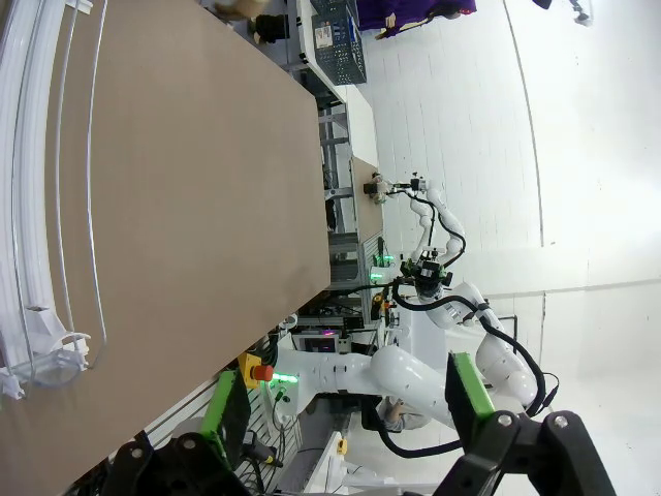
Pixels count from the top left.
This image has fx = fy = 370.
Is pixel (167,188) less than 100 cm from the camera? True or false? true
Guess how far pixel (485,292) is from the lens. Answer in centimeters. around 403 cm
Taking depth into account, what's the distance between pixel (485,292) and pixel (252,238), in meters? around 3.88 m
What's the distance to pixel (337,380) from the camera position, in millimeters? around 945 mm
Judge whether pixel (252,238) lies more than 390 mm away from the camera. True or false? true
